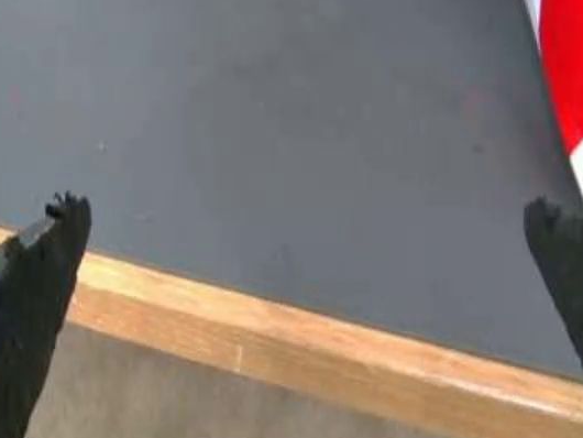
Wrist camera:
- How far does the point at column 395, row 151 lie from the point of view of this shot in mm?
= 295
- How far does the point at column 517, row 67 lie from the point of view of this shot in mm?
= 349
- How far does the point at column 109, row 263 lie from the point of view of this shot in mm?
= 237
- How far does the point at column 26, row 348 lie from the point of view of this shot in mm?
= 100
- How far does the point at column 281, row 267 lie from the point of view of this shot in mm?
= 239
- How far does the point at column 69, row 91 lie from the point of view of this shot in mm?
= 318
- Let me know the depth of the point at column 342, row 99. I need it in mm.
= 323
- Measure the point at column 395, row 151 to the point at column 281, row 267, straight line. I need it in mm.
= 93
